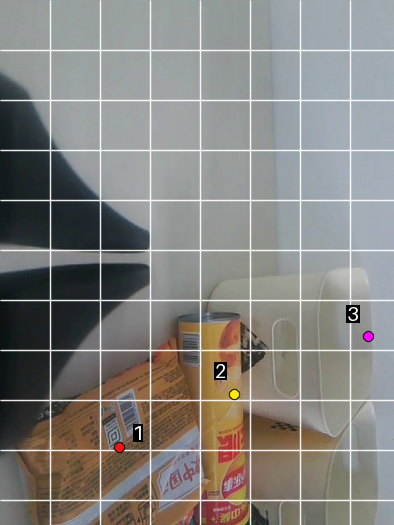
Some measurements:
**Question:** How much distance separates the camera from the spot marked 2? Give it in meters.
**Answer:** Maybe 0.407 m.

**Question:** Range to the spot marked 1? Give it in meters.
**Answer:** I'd estimate 0.304 m.

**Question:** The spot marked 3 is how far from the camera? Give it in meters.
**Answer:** Somewhere near 0.590 m.

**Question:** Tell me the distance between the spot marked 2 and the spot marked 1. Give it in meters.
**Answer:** Around 0.137 m, point to point.

